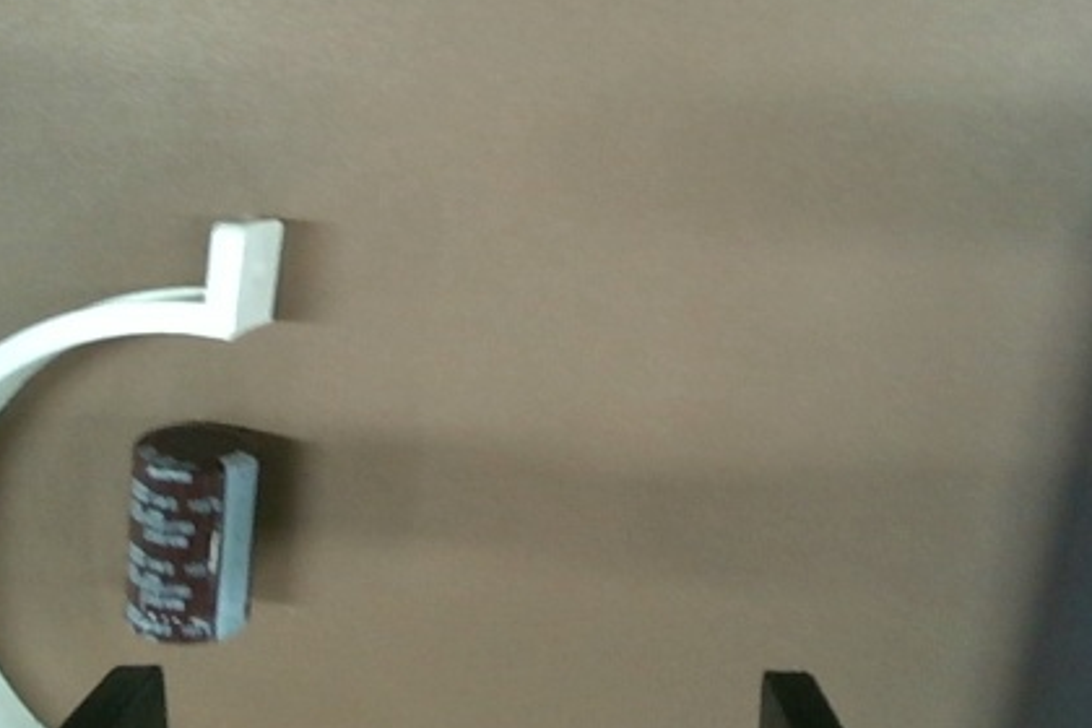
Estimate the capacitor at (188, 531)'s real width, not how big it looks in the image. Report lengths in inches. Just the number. 1.1
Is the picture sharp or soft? Somewhat soft and grainy.
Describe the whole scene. A dark brown cylinder with pale printing and a light stripe lies on a plain brown surface, at the left of the view. A curved white piece with a squared end comes in from the left edge, and dark gripper tips show at the bottom. The rest of the surface is mostly empty, with a dark blurry area along the right edge.
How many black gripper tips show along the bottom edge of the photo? Two black gripper tips show along the bottom edge.
